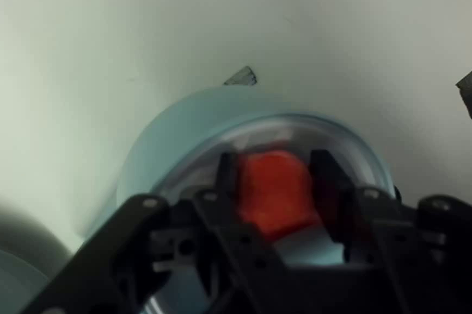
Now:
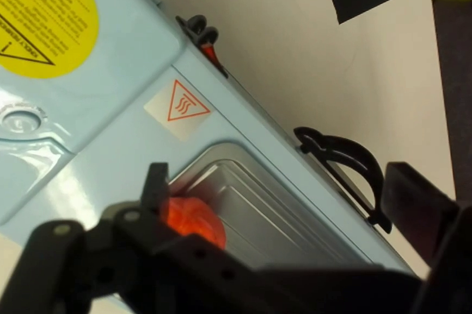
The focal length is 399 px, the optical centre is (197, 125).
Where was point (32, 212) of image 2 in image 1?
out of view
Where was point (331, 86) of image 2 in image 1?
[470, 178]
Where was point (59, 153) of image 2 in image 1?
out of view
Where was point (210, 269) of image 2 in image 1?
on the gripper
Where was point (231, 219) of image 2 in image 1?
out of view
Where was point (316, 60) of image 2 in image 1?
[452, 159]
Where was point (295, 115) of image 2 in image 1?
hidden
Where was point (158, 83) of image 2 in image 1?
out of view
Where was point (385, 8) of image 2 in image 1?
out of view
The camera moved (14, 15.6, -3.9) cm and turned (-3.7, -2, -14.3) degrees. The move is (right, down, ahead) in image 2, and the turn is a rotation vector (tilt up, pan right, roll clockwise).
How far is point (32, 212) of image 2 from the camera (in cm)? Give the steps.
In image 1: out of view, so can't triangulate
Estimated depth ≈ 26.5 cm
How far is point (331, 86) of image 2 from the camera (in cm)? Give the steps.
In image 1: (470, 178)
Lens distortion: small
With the camera's turn undone = (470, 178) rotated by (3.7, 2, 14.3) degrees = (469, 221)
Parallax in x = 469 - 331 = 138 px
Pixels from centre = 469 - 197 = 272 px
Depth = (focal length · move right - pixels from centre · move ahead) / parallax = (399 · 14 - 272 · (-3.9)) / 138 = (5586 - (-1060.8)) / 138 = 6646.8 / 138 = 48.2 cm
